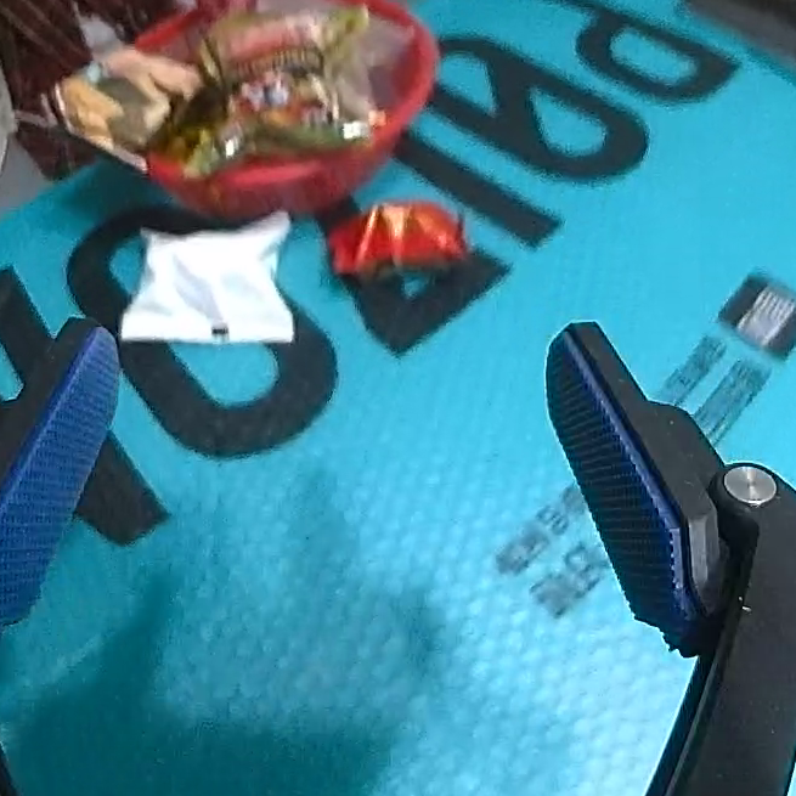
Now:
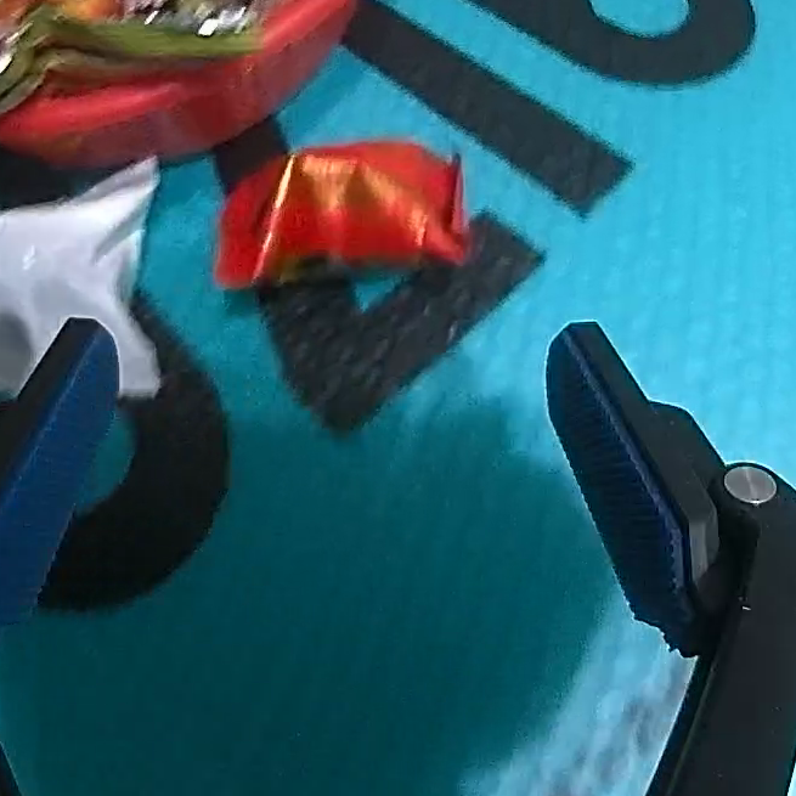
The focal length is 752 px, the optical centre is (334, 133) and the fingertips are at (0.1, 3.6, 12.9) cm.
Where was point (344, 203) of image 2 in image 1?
[403, 232]
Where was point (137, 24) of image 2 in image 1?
[311, 131]
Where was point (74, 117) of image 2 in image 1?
[260, 178]
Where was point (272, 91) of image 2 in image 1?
[355, 178]
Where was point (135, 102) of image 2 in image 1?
[295, 172]
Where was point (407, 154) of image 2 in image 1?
[436, 208]
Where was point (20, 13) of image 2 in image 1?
[245, 119]
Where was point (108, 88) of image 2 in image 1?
[280, 163]
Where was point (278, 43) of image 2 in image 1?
[370, 145]
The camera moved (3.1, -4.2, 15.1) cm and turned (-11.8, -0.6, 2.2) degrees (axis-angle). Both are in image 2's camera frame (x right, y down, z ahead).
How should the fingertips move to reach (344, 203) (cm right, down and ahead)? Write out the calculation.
In image 1: (403, 232)
Lens distortion: small
With the camera's turn undone = (403, 232) rotated by (11.8, 0.6, -2.2) degrees = (411, 74)
Parallax in y = 74 − 203 = -129 px
Pixels from centre = 74 − 133 = -59 px
Depth = (focal length × move down − pixels from centre × move ahead) / parallax = (752 × (-4.2) − (-59) × 15.1) / (-129) = (-3158.4 − (-890.9)) / (-129) = -2267.5 / (-129) = 17.6 cm
Right of the camera = (x − centre x) × depth / focal length = (344 − 334) × 17.6 / 752 = 0.2 cm
Down from the camera = (y − centre y) × depth / focal length = (203 − 133) × 17.6 / 752 = 1.6 cm
From the fingertips = (right, down, depth) − fingertips = (0.2, 1.6, 17.6) − (0.1, 3.6, 12.9) = (0.1, -2.0, 4.7) cm
Between the fingers? no
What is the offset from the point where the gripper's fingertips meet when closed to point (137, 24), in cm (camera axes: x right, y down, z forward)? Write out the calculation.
In image 1: (311, 131)
Lens distortion: small
With the camera's turn undone = (311, 131) rotated by (11.8, 0.6, -2.2) degrees = (315, -25)
Parallax in x = 315 − 137 = 178 px
Pixels from centre = 315 − 334 = -19 px
Depth = (focal length × move right − pixels from centre × move ahead) / parallax = (752 × 3.1 − (-19) × 15.1) / 178 = (2331.2 − (-286.9)) / 178 = 2618.1 / 178 = 14.7 cm
Right of the camera ≈ -4.0 cm
Down from the camera ≈ -2.2 cm
From the fingertips = (right, down, depth) − fingertips = (-4.0, -2.2, 14.7) − (0.1, 3.6, 12.9) = (-4.1, -5.8, 1.8) cm
Between the fingers? no
